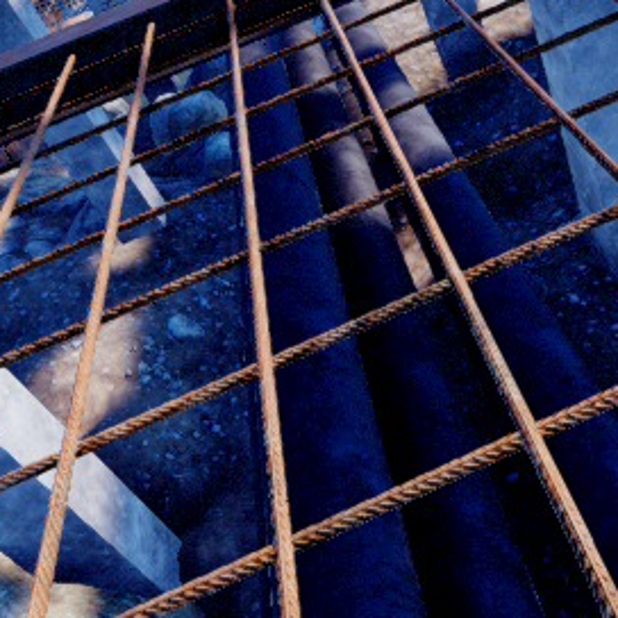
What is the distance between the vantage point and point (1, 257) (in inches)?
452

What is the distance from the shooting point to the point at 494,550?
3.99 m

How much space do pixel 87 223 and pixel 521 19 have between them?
7.10 m

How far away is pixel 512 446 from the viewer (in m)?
1.30

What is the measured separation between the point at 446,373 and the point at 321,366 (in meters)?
1.12

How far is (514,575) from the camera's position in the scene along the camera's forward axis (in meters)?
3.91

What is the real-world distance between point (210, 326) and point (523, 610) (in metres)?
6.56

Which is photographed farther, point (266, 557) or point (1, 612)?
point (1, 612)

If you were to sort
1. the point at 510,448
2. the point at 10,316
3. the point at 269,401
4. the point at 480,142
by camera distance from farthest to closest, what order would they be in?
the point at 10,316, the point at 480,142, the point at 269,401, the point at 510,448

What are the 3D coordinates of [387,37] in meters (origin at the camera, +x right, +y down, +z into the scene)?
(1.29, -4.47, 11.40)

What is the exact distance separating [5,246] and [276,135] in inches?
252

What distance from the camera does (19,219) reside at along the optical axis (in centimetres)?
1253

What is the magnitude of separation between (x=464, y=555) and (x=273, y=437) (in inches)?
111

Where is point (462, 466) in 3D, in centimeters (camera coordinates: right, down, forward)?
(28, 27, 132)

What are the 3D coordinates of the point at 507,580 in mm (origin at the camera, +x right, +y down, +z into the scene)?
(1047, 1366, 3863)

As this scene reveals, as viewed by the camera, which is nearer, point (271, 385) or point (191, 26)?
point (271, 385)

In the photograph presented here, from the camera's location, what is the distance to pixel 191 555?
285 inches

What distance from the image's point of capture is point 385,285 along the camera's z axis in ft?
18.8

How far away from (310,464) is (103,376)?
5873 millimetres

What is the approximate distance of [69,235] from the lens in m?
11.6

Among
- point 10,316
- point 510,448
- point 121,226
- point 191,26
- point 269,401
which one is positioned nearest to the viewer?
point 510,448

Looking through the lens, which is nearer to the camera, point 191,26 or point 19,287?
point 191,26

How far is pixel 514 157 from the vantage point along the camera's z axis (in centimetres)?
807
